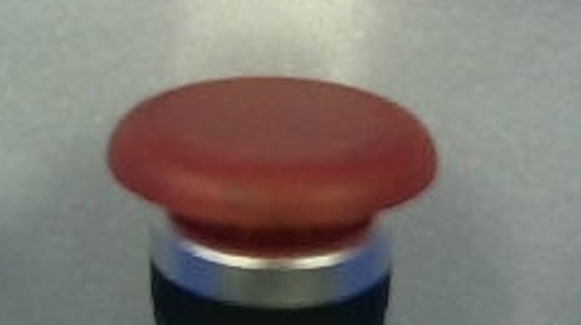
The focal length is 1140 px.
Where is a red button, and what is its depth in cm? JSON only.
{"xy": [264, 164], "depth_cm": 12.3}
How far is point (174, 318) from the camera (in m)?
0.133
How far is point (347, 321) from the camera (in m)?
0.130
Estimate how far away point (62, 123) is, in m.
0.159
